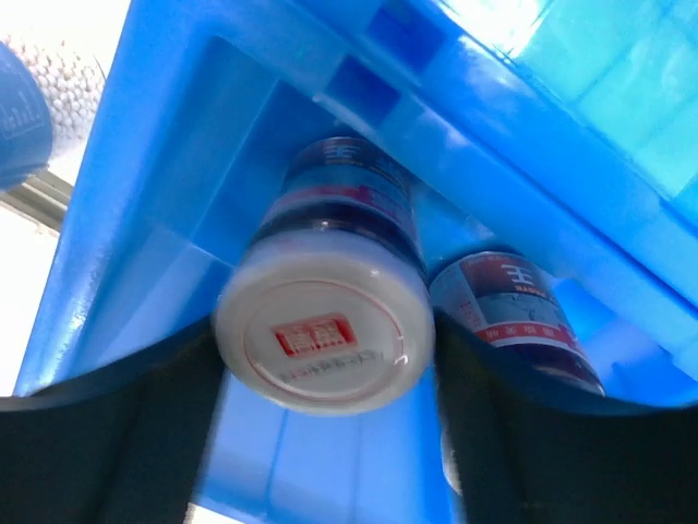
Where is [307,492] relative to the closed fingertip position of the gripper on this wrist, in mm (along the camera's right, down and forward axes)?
(-10, 71, 16)

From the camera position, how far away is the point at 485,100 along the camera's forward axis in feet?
0.218

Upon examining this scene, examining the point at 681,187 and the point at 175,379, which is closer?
the point at 175,379

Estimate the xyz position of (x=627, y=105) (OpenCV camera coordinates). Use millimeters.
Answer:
(107, -63, 163)

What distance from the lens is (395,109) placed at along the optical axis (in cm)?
6.8

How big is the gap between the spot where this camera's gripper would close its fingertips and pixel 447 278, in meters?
0.075

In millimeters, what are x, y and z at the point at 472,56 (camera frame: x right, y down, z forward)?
(19, -32, 64)

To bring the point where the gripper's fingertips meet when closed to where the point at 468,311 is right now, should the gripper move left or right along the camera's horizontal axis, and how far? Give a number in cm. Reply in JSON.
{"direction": "right", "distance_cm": 5.5}

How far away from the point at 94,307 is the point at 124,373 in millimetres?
22

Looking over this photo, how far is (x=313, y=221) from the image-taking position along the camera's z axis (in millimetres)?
114

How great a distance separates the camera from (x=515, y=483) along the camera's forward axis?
2.93 inches

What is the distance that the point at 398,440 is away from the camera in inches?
8.34

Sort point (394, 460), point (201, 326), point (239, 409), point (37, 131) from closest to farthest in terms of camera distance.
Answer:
point (201, 326), point (37, 131), point (239, 409), point (394, 460)

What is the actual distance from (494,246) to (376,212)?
3.90 inches

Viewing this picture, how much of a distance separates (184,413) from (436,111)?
3.67 inches

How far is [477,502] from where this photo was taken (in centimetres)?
9.7

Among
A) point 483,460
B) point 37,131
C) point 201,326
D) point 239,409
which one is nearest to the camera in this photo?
point 483,460

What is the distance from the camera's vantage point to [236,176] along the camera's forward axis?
0.193m

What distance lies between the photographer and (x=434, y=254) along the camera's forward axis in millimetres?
209

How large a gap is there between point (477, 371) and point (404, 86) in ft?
0.207

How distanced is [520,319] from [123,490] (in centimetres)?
13.7

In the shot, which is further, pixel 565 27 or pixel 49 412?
pixel 565 27

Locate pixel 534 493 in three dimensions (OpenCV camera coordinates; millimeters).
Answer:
(30, 36, 68)

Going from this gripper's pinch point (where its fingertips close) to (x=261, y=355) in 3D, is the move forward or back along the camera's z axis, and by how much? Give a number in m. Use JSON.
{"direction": "back", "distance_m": 0.029}

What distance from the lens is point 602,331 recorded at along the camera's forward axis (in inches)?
8.81

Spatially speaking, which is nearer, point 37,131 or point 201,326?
point 201,326

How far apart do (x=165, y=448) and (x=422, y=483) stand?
142mm
